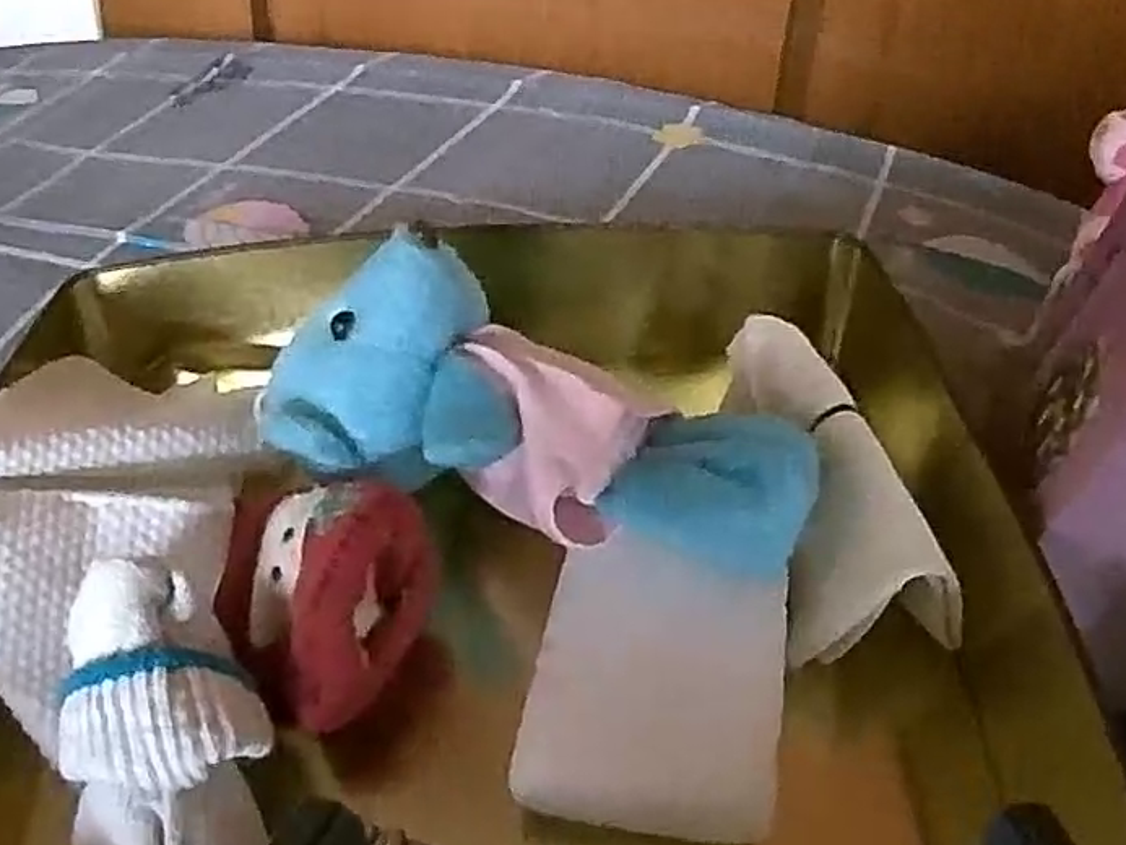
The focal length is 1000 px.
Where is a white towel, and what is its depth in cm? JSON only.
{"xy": [863, 550], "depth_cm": 24.4}
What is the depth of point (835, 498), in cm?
25.4
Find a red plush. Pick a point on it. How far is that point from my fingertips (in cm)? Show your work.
Where the fingertips would meet: at (668, 805), depth ≈ 13.1 cm
Red plush: at (322, 602), depth ≈ 21.1 cm
Ahead = object depth − fingertip depth = 21.1 − 13.1 = 8.0 cm
Right of the fingertips ≈ -7.7 cm
Down from the fingertips ≈ -2.2 cm
Straight-line distance = √(ahead² + right² + down²) = √(8.0² + (-7.7)² + (-2.2)²) = 11.3 cm
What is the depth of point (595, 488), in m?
0.24
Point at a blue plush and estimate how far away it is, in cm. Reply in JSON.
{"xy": [368, 389], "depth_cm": 24.3}
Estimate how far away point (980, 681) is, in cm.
25.0
